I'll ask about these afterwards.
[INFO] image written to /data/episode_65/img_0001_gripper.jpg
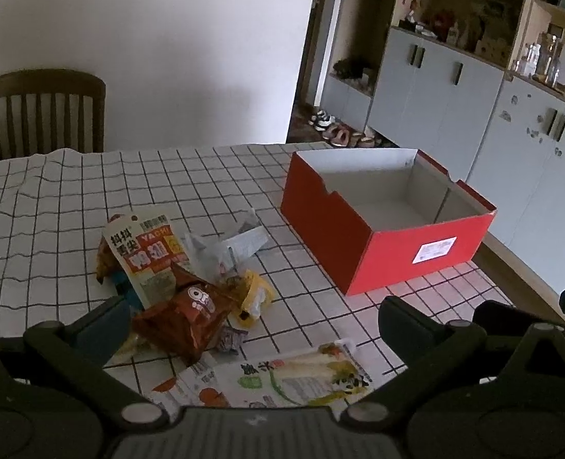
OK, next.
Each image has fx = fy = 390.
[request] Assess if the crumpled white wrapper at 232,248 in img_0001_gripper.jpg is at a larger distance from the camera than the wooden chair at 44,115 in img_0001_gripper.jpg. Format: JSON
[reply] {"result": false}
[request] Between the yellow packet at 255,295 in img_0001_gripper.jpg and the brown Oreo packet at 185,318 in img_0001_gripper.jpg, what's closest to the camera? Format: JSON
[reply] {"result": "brown Oreo packet"}
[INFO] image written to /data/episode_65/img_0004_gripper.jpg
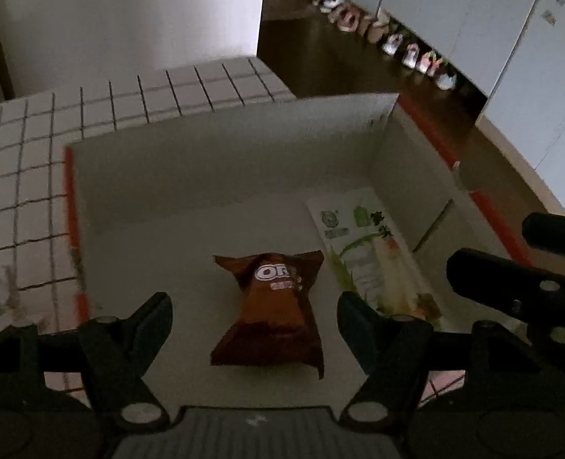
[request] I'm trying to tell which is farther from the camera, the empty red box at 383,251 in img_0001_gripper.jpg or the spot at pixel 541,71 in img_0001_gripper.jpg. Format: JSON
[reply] {"result": "spot at pixel 541,71 in img_0001_gripper.jpg"}
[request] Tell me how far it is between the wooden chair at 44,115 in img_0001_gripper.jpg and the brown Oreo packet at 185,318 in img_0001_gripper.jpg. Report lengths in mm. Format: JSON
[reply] {"result_mm": 1099}
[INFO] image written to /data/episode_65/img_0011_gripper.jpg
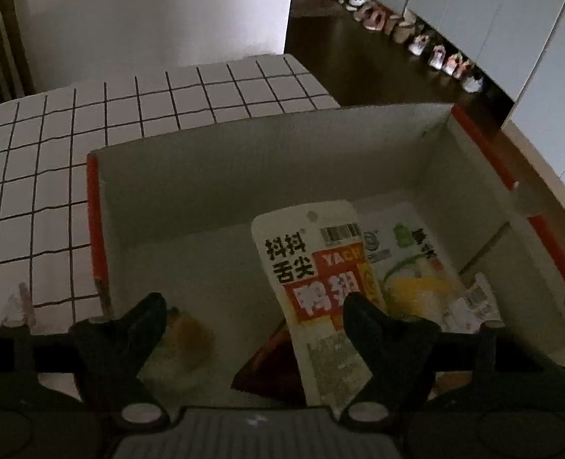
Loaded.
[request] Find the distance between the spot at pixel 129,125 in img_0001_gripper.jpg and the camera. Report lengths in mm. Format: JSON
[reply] {"result_mm": 1270}
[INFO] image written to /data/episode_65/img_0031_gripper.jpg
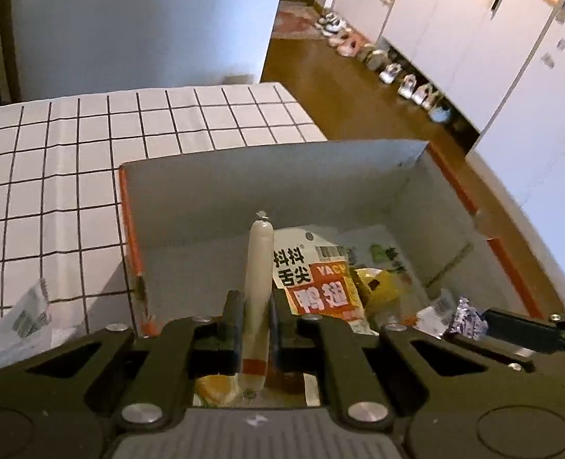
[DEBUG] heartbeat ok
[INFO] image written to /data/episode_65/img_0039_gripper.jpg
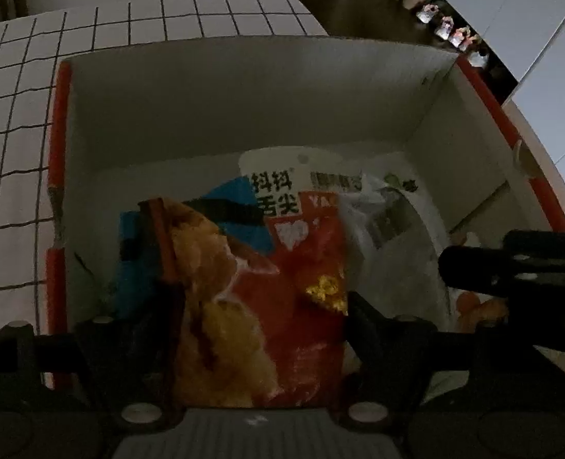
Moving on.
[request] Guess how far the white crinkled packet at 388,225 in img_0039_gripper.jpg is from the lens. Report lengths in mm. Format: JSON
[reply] {"result_mm": 205}
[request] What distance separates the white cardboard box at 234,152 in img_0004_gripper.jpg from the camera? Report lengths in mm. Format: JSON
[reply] {"result_mm": 299}
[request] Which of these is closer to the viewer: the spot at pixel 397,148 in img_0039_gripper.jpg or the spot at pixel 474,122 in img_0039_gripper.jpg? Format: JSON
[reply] {"result": "spot at pixel 474,122 in img_0039_gripper.jpg"}
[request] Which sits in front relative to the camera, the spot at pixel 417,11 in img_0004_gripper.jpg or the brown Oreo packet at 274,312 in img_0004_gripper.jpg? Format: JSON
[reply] {"result": "brown Oreo packet at 274,312 in img_0004_gripper.jpg"}
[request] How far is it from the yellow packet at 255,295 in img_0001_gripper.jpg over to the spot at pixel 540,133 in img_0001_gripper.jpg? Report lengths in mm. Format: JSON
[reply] {"result_mm": 1944}
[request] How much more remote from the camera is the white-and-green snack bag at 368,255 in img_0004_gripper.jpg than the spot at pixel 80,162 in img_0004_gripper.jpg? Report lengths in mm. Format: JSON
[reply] {"result_mm": 95}
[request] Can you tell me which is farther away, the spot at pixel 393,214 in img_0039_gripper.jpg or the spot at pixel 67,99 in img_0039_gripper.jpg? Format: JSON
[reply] {"result": "spot at pixel 393,214 in img_0039_gripper.jpg"}
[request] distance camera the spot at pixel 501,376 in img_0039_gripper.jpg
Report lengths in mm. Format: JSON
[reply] {"result_mm": 66}
